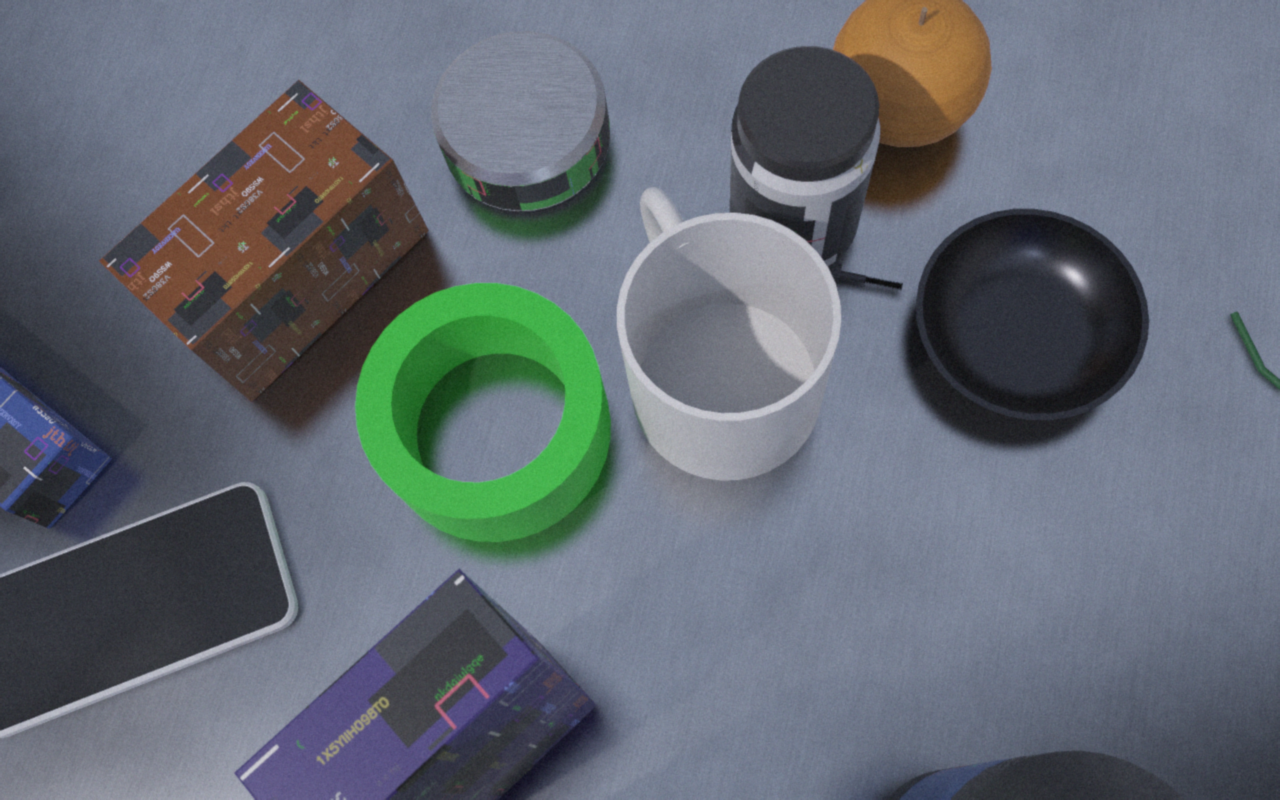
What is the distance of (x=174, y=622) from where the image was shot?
0.549 meters

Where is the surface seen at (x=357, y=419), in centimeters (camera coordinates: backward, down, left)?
(-53.2, 0.8, 12.2)

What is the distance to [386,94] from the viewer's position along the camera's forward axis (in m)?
0.638

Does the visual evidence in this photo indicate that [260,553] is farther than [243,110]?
No

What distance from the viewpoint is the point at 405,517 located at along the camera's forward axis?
0.567 meters

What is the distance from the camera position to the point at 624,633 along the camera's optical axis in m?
0.544

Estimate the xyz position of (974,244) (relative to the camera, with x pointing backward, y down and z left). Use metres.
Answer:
(-0.576, -0.073, -0.156)

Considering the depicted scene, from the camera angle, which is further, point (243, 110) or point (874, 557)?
point (243, 110)

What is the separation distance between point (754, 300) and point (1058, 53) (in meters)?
0.208

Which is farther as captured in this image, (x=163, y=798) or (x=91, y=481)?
(x=91, y=481)

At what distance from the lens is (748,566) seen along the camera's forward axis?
55.0cm

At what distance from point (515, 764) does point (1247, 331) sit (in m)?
0.381

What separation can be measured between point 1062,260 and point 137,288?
0.417 metres

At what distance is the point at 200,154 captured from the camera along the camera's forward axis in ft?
2.078

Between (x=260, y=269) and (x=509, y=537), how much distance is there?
16.0 cm

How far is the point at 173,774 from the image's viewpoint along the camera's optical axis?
21.14 inches

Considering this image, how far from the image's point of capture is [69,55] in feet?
2.156

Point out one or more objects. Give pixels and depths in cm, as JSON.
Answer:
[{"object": "bowl", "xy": [1032, 314], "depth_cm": 57.5}]
